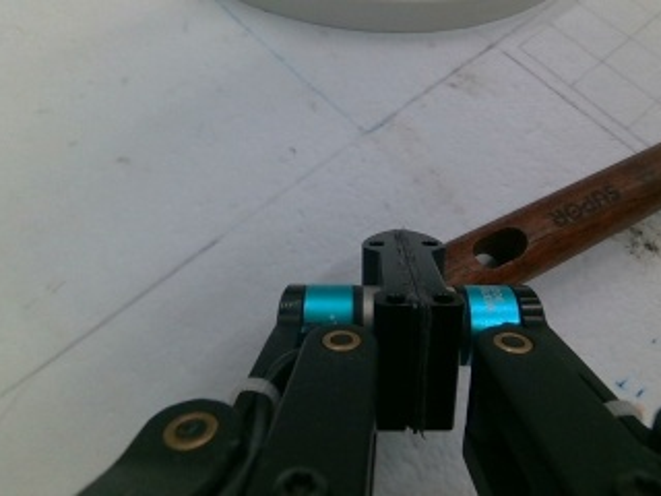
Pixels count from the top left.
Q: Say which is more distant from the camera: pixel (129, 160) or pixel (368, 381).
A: Pixel (129, 160).
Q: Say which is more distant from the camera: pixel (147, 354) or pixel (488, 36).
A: Pixel (488, 36).
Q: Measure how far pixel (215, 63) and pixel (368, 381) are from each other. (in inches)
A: 5.0 inches.
